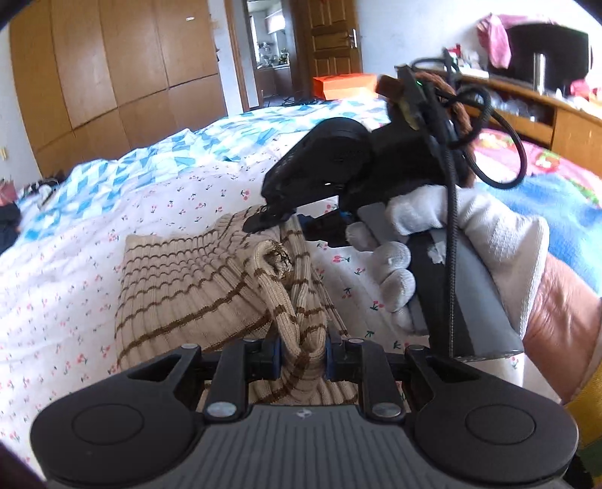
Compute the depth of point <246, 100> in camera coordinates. 2.45 m.
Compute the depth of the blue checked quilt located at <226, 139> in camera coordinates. 0.74 m.
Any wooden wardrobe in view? Yes.
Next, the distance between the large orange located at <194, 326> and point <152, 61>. Large orange not visible.
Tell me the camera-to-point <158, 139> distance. 1.82 m.
